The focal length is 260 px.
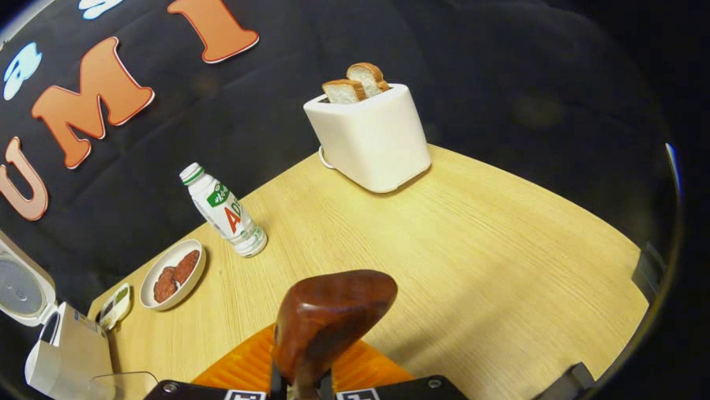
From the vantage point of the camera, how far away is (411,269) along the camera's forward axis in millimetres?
278

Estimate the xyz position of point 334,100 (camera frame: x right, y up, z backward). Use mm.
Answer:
(-25, 175, -365)

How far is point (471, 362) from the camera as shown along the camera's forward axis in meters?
0.160

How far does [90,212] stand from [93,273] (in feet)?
1.095

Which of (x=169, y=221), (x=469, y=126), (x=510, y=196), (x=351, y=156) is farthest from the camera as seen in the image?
(x=469, y=126)

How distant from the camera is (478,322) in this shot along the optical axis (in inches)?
7.53

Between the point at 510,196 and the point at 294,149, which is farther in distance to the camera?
the point at 294,149

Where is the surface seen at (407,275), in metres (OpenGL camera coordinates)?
(0.063, -0.094, -0.272)

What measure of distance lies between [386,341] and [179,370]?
0.309 meters

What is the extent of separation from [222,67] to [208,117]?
0.521ft

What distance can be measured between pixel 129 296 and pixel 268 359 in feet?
2.127

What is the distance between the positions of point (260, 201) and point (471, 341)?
530 mm

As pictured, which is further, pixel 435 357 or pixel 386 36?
pixel 386 36

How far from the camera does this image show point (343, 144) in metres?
0.369

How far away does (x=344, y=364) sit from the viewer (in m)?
0.089

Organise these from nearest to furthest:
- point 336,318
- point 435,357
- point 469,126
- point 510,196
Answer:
point 336,318 → point 435,357 → point 510,196 → point 469,126

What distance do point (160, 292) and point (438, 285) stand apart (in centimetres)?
51.2

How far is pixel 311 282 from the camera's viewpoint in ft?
0.231

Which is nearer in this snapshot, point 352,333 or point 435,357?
point 352,333

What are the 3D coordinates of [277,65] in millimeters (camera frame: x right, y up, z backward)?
(-182, 411, -564)

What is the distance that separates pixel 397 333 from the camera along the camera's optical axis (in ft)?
0.704

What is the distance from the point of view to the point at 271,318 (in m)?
0.279

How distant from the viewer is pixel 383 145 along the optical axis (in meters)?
0.336
